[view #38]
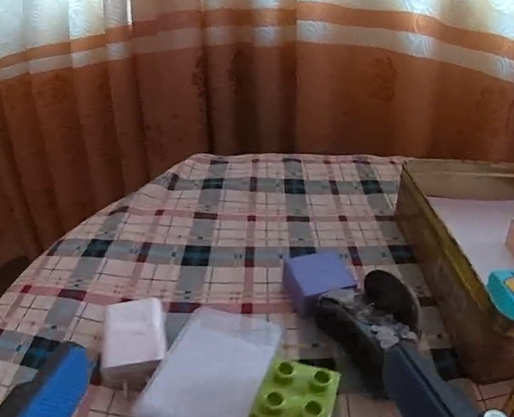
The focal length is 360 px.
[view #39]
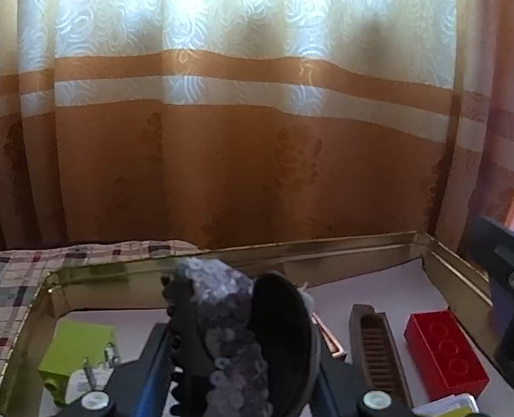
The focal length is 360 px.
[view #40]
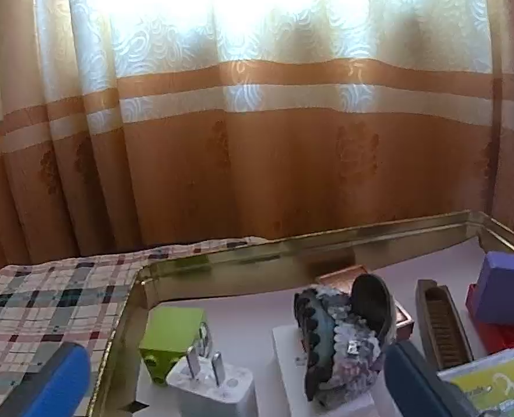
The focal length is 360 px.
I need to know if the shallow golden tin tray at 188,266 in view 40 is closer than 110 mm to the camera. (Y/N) N
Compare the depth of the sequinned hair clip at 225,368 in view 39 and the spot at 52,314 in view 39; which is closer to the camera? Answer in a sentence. The nearer to the camera, of the sequinned hair clip at 225,368 in view 39 and the spot at 52,314 in view 39, is the sequinned hair clip at 225,368 in view 39.
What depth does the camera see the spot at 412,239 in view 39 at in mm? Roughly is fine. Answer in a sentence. The range from the camera to the spot at 412,239 in view 39 is 269 mm.
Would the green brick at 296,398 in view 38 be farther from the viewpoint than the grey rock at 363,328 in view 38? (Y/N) N
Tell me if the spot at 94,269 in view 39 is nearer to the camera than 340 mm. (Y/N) Y
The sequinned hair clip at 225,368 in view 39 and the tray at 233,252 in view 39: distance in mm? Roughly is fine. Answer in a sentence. The straight-line distance between the sequinned hair clip at 225,368 in view 39 and the tray at 233,252 in view 39 is 151 mm.
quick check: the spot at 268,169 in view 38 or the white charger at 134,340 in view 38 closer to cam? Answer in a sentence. Comparing the spot at 268,169 in view 38 with the white charger at 134,340 in view 38, the nearer to the camera is the white charger at 134,340 in view 38.
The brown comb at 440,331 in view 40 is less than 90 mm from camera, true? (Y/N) N
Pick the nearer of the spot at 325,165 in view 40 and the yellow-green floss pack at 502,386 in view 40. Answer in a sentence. Weighing the spot at 325,165 in view 40 against the yellow-green floss pack at 502,386 in view 40 for camera distance, the nearer is the yellow-green floss pack at 502,386 in view 40.
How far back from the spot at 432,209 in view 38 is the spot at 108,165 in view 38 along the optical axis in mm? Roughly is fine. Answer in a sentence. Relative to the camera, the spot at 108,165 in view 38 is deeper than the spot at 432,209 in view 38 by 525 mm.
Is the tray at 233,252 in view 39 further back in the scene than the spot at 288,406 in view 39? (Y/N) Y
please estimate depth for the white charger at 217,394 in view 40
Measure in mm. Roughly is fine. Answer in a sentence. The white charger at 217,394 in view 40 has a depth from the camera of 132 mm.
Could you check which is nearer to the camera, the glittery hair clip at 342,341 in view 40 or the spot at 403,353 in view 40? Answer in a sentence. Comparing the glittery hair clip at 342,341 in view 40 with the spot at 403,353 in view 40, the nearer to the camera is the spot at 403,353 in view 40.
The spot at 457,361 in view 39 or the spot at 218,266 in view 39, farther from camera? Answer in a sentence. For the spot at 457,361 in view 39 versus the spot at 218,266 in view 39, the deeper object is the spot at 457,361 in view 39.
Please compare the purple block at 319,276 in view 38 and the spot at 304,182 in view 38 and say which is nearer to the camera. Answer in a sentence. Looking at the purple block at 319,276 in view 38 and the spot at 304,182 in view 38, what sits nearer the lens is the purple block at 319,276 in view 38.
